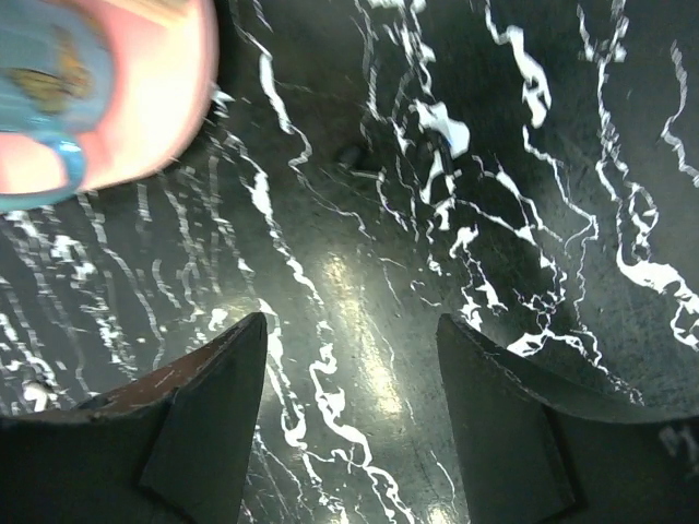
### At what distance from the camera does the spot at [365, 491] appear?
about 32.5 cm

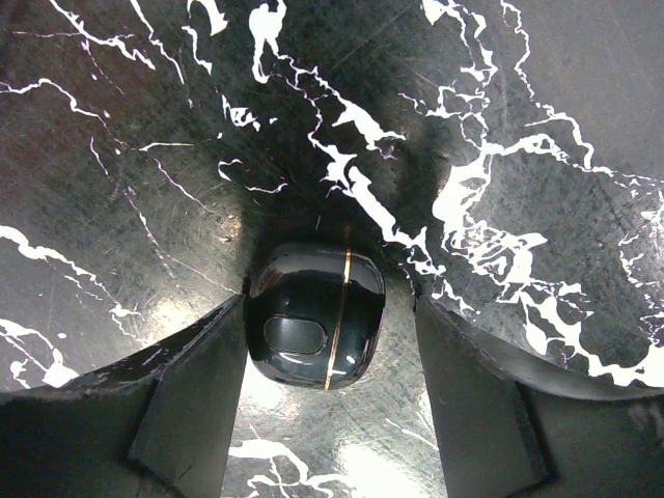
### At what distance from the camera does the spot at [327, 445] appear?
about 18.1 cm

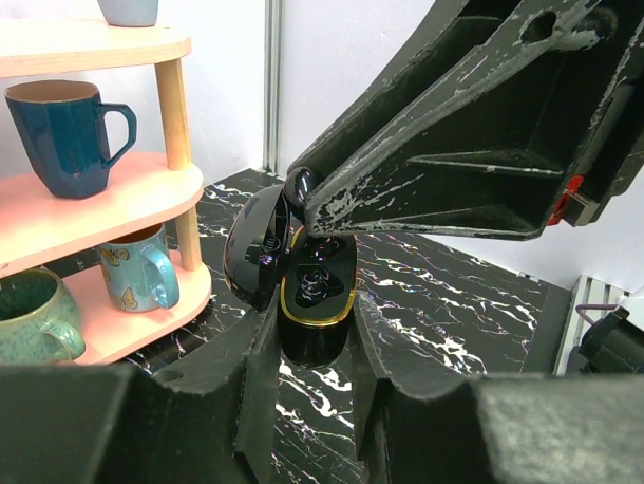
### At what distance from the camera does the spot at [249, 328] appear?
about 10.3 cm

